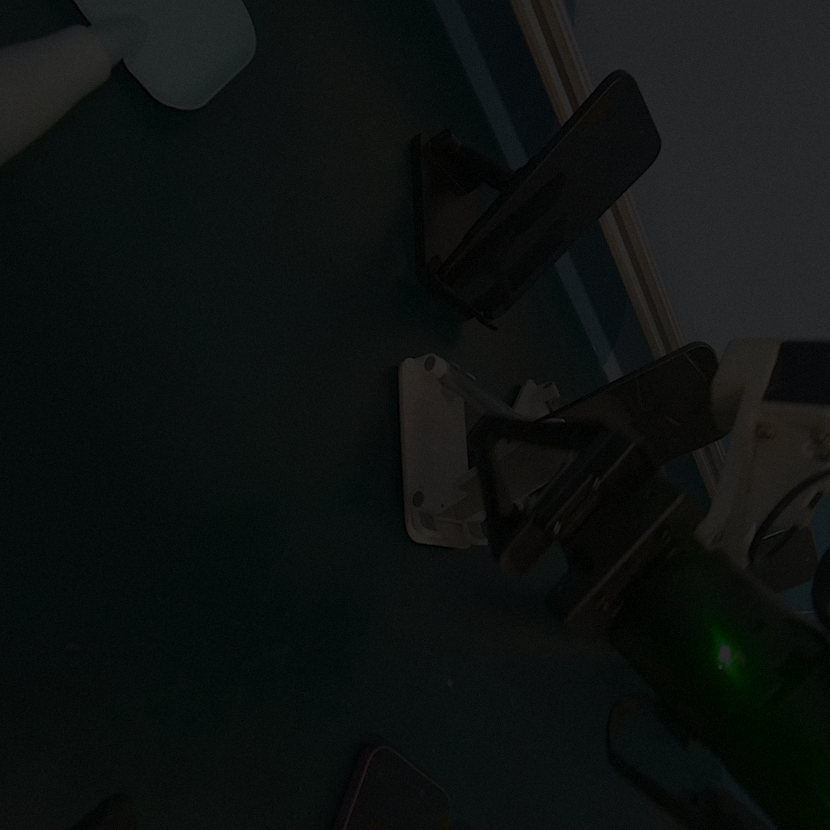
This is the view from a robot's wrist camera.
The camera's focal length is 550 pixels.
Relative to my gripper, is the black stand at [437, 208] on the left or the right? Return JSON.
{"estimate": "right"}
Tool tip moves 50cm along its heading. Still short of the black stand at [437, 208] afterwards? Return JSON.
{"estimate": false}
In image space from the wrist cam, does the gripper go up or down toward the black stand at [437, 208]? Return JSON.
{"estimate": "up"}
